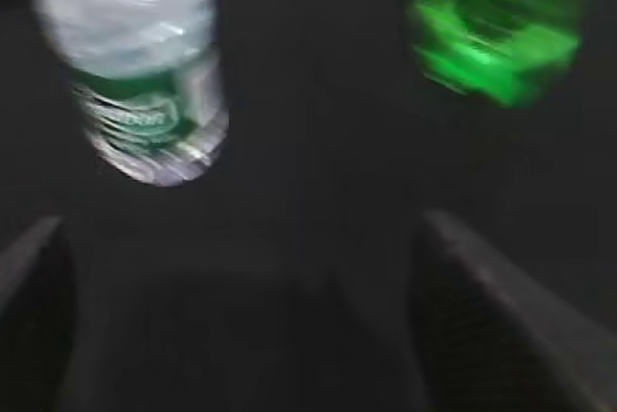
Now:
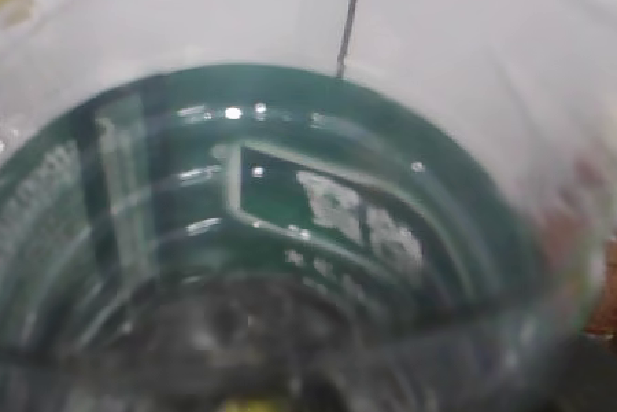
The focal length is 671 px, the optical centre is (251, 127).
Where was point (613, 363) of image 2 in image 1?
on the gripper
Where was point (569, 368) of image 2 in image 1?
on the gripper
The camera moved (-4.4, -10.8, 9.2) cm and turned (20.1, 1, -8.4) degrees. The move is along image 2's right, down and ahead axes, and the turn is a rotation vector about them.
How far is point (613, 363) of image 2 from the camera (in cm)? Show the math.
Match in image 1: it moves with the camera, so can't triangulate
Depth by eye ≈ 7.5 cm
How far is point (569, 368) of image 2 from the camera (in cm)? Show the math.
Match in image 1: it moves with the camera, so can't triangulate
Depth by eye ≈ 7.4 cm
